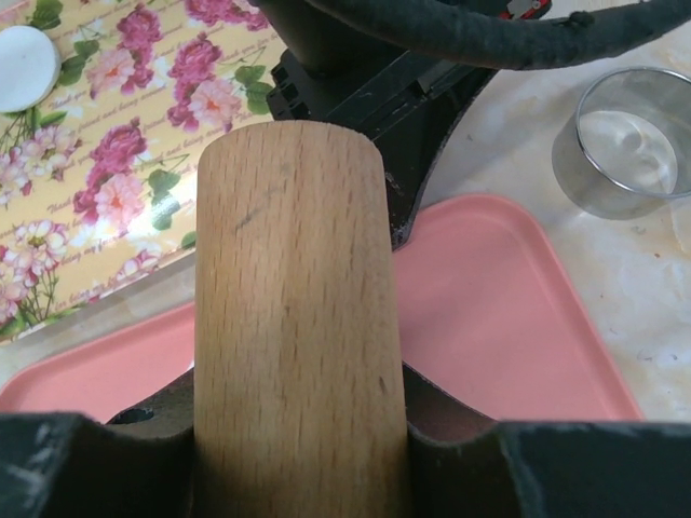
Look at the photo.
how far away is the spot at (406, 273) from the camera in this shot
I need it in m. ~0.252 m
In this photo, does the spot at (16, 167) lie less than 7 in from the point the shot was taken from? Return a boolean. False
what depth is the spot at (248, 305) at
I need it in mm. ~70 mm
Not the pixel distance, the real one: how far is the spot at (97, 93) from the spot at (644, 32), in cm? ~29.3 cm
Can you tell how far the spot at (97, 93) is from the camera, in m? ~0.285 m
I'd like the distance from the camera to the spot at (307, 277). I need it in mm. ~71 mm
